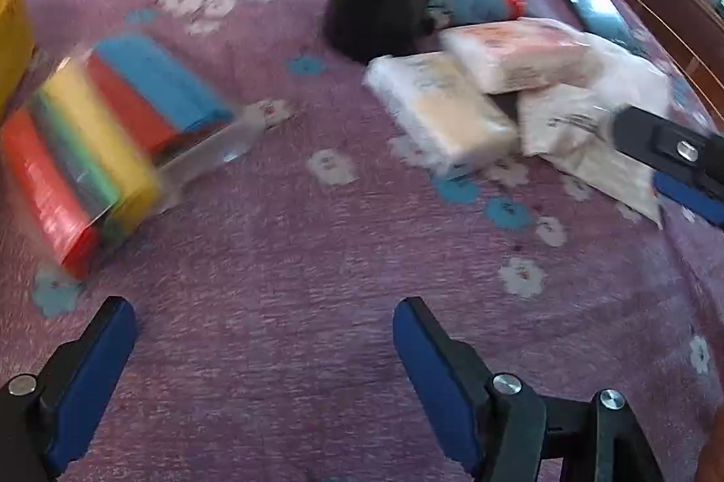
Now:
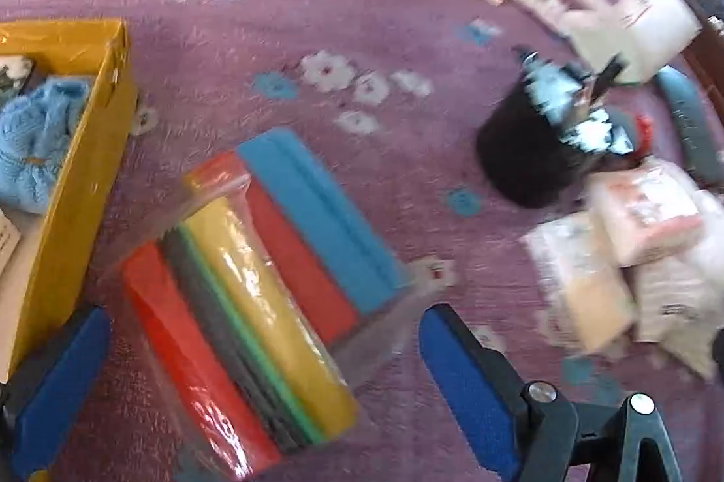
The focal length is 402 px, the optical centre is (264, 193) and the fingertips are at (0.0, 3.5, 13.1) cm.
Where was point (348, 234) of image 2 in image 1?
[168, 79]
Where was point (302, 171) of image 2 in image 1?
[136, 49]
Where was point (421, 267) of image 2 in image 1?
[254, 108]
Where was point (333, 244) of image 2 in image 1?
[154, 86]
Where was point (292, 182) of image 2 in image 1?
[126, 54]
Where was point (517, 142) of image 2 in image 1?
[348, 10]
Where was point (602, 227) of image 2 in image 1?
[457, 61]
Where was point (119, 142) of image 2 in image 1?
[16, 73]
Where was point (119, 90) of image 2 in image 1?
[13, 31]
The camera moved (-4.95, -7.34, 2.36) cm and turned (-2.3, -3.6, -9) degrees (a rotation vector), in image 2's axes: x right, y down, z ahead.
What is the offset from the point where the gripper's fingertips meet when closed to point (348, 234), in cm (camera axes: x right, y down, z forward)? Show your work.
In image 1: (168, 79)
Lens distortion: small
Corrected for the turn = (168, 79) rotated by (2.3, 3.6, 9) degrees = (213, 51)
Shift in y = 51 − 234 = -183 px
Pixels from centre = 51 − 193 = -142 px
Depth = (focal length × move down − pixels from centre × move ahead) / shift = (402 × (-7.34) − (-142) × 2.36) / (-183) = (-2950.68 − (-335.12)) / (-183) = -2615.56 / (-183) = 14.3 cm
Right of the camera = (x − centre x) × depth / focal length = (348 − 264) × 14.3 / 402 = 3.0 cm
Down from the camera = (y − centre y) × depth / focal length = (234 − 193) × 14.3 / 402 = 1.5 cm
Offset = (right, down, depth) − fingertips = (3.0, 1.5, 14.3) − (0.0, 3.5, 13.1) = (3.0, -2.0, 1.2) cm
Between the fingers? no
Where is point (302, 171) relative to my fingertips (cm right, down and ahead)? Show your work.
In image 1: (136, 49)
Lens distortion: too large to triangulate
Depth ≈ 15.1 cm
Right of the camera = (x − centre x) × depth / focal length = (302 − 264) × 15.1 / 402 = 1.4 cm
Down from the camera = (y − centre y) × depth / focal length = (171 − 193) × 15.1 / 402 = -0.8 cm
Offset = (right, down, depth) − fingertips = (1.4, -0.8, 15.1) − (0.0, 3.5, 13.1) = (1.4, -4.3, 2.0) cm
Between the fingers? no
